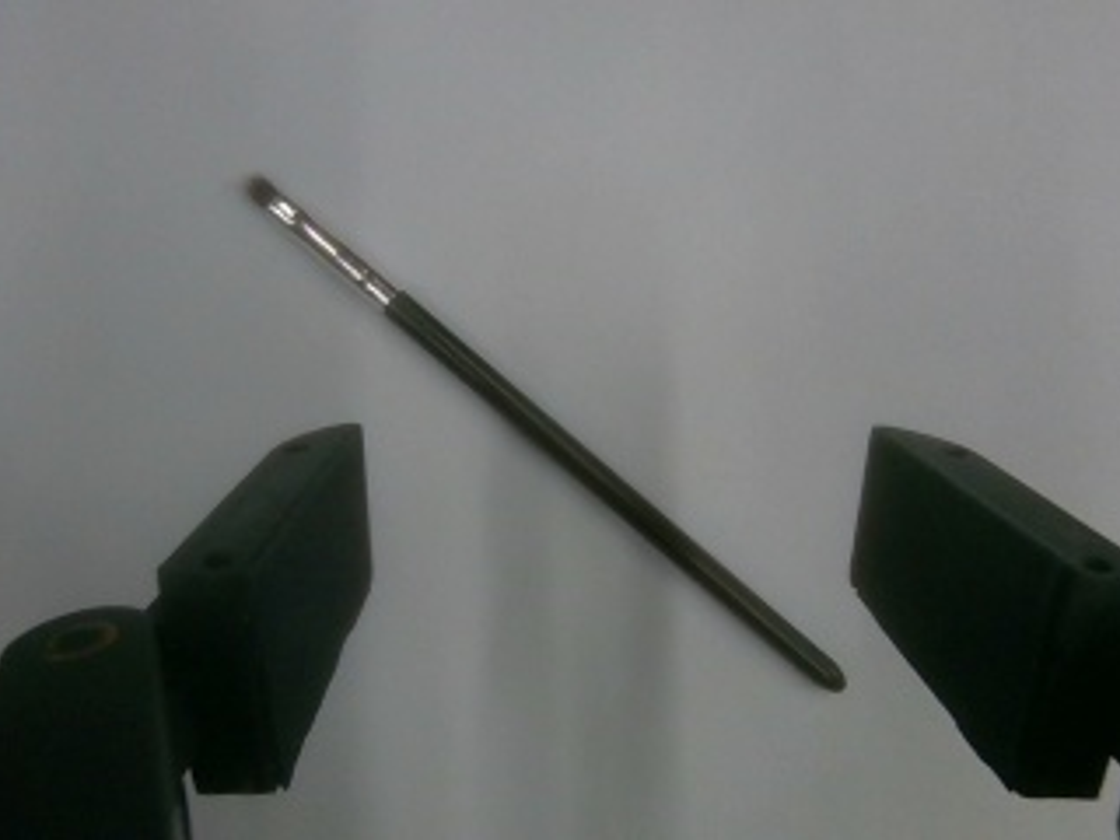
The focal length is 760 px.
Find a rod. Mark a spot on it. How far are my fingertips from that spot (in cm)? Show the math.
Where the fingertips would meet: at (600, 479), depth ≈ 11.2 cm
Rod: at (404, 313), depth ≈ 14.3 cm
Forward = object depth - fingertip depth = 14.3 - 11.2 = 3.1 cm
Right of the fingertips ≈ -3.4 cm
Down from the fingertips ≈ -2.9 cm
Straight-line distance = √(forward² + right² + down²) = √(3.1² + (-3.4)² + (-2.9)²) = 5.4 cm
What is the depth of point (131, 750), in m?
0.053
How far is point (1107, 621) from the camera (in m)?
0.067
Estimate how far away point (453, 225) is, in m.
0.147
